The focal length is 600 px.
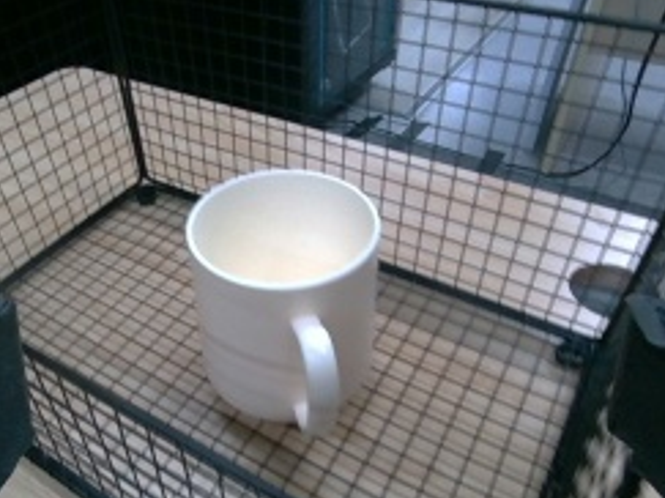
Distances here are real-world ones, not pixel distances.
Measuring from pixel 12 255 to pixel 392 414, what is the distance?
0.27 meters

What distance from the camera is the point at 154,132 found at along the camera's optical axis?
0.51 meters

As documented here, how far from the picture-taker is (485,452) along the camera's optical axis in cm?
27.6

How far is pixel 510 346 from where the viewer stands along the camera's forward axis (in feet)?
1.07

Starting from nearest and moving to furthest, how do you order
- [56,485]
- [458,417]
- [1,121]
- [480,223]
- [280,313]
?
[280,313], [56,485], [458,417], [480,223], [1,121]

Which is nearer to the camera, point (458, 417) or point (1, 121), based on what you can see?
point (458, 417)

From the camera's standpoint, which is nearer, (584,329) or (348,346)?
(348,346)

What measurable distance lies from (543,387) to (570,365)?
23mm

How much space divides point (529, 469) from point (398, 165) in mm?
259

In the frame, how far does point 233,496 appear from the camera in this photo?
255mm

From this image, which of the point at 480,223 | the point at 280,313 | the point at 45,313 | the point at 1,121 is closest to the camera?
the point at 280,313

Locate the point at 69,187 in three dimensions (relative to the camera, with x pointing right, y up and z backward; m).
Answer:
(-0.200, 0.047, -0.437)

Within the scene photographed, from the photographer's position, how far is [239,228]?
0.28 m

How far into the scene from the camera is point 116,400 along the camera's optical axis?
17.0 cm

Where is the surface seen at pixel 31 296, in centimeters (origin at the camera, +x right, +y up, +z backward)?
(-18.2, -2.9, -34.2)

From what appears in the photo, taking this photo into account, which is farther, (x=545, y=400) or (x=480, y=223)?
(x=480, y=223)

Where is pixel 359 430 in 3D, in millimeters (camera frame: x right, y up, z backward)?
(13, -87, -281)

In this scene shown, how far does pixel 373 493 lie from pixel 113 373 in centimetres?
14.6

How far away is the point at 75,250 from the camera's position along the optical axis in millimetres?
377

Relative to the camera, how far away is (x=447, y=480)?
0.27 metres

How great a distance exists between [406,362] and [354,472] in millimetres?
70

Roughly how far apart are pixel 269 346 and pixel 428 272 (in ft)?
0.52

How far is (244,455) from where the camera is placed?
0.874ft
